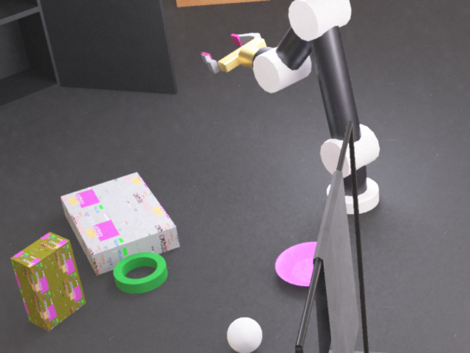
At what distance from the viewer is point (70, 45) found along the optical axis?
2748mm

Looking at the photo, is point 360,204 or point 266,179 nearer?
point 360,204

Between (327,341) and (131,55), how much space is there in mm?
1606

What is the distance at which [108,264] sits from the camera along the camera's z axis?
197.4cm

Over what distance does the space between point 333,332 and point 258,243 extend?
32.20 inches

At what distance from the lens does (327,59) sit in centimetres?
191.8

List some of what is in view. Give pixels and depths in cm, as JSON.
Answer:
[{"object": "ball", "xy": [244, 335], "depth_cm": 166.9}]

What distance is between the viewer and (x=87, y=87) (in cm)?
280.5

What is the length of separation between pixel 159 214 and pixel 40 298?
1.191 ft

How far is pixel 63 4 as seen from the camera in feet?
8.79

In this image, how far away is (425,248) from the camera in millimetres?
1912

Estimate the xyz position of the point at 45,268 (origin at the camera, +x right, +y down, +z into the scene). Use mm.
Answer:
(-363, 177, 1787)

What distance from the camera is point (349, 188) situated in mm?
2040

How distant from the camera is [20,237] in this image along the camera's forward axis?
84.30 inches

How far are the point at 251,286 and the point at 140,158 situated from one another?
2.119 ft

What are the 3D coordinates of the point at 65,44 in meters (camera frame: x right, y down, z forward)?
(-0.501, -0.390, 2.752)

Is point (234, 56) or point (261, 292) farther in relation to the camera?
point (234, 56)

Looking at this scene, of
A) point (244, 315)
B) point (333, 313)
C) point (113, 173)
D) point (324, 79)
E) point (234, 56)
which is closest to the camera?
point (333, 313)
